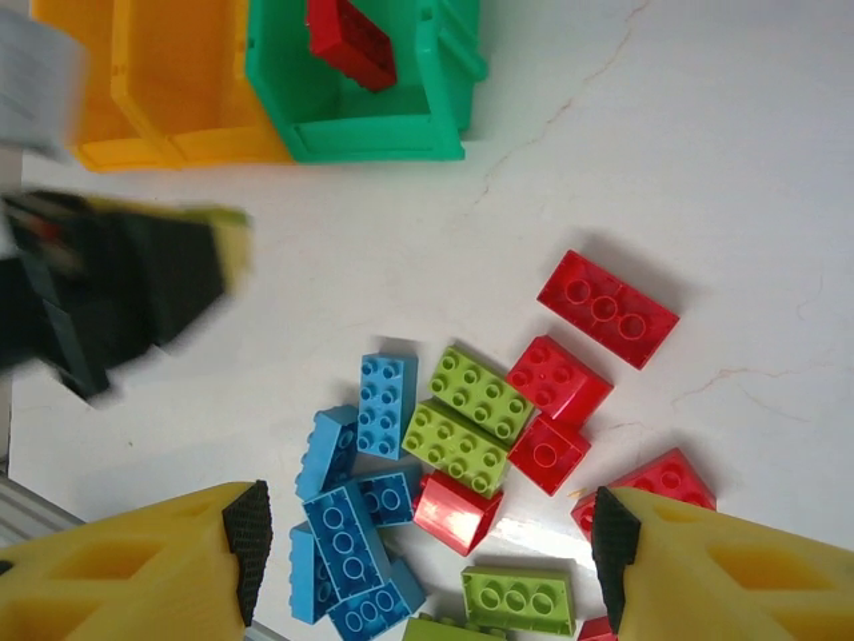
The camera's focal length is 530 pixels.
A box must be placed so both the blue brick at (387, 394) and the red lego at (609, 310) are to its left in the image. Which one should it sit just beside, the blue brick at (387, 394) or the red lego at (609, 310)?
the red lego
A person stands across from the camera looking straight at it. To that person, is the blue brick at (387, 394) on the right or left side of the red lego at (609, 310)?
right
